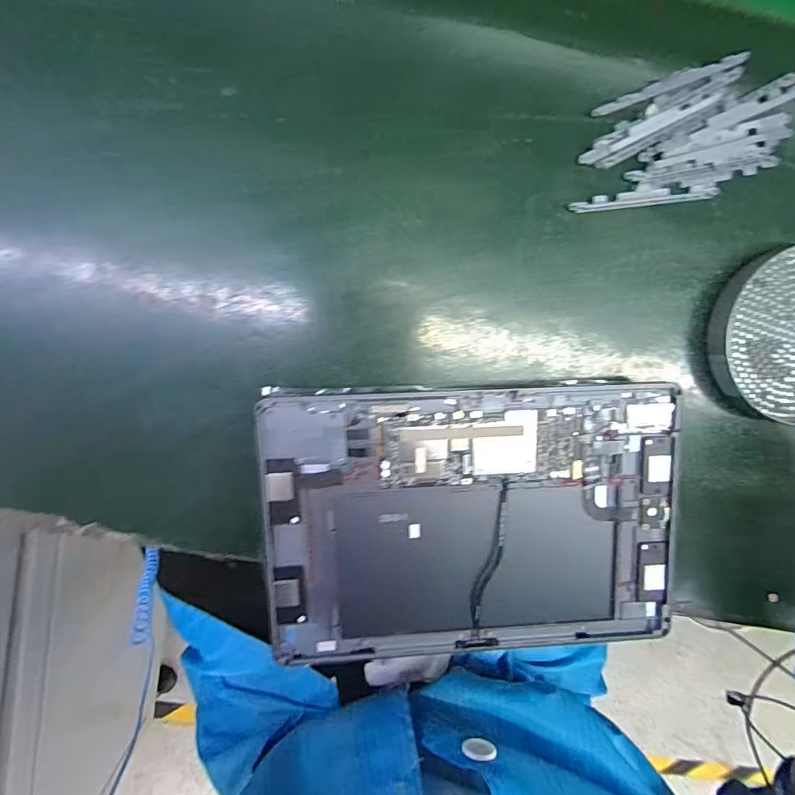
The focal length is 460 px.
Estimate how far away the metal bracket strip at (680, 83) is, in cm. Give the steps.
Endpoints: (592, 117), (749, 51)
True size ≈ 10.3 cm
Size in the image = sqrt((749 - 592)^2 + (117 - 51)^2) = 170 px
Depth = focal length * true size / size in the image = 460 * 10.3 / 170 = 27.9 cm
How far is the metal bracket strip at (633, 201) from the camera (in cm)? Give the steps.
Endpoints: (567, 206), (720, 190)
True size ≈ 9.7 cm
Size in the image = sqrt((720 - 567)^2 + (206 - 190)^2) = 154 px
Depth = focal length * true size / size in the image = 460 * 9.7 / 154 = 29.0 cm
